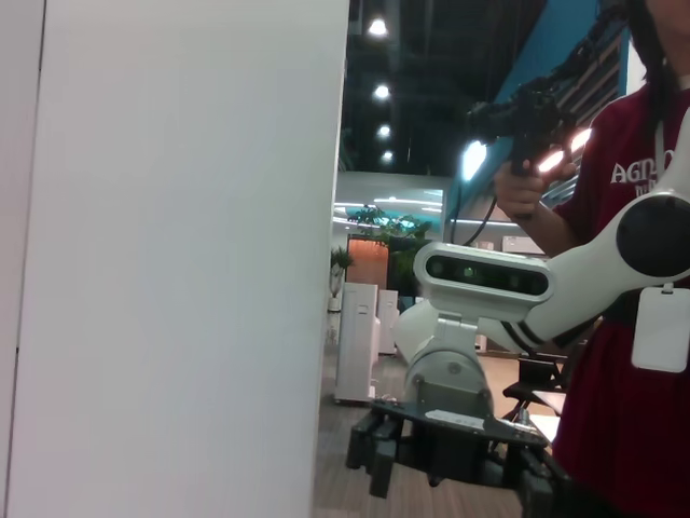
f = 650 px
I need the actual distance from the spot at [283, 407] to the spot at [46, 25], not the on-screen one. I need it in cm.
About 55.8 cm.

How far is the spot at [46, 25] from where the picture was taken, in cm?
82.6 cm or so.

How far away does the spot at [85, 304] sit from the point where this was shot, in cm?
It's roughly 83.6 cm from the lens.

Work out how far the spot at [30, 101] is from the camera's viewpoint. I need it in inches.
That's 32.4 in.

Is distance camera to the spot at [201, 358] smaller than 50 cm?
no

